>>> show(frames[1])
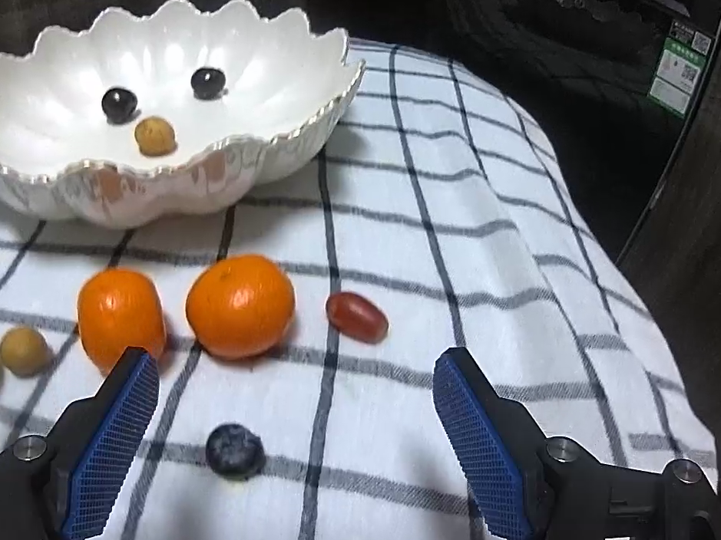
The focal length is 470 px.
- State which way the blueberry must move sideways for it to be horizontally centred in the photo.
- right
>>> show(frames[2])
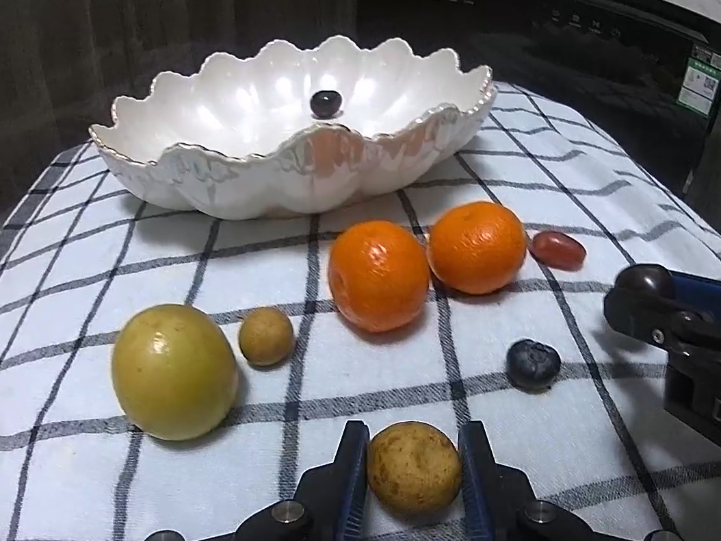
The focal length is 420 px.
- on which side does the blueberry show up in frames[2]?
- right
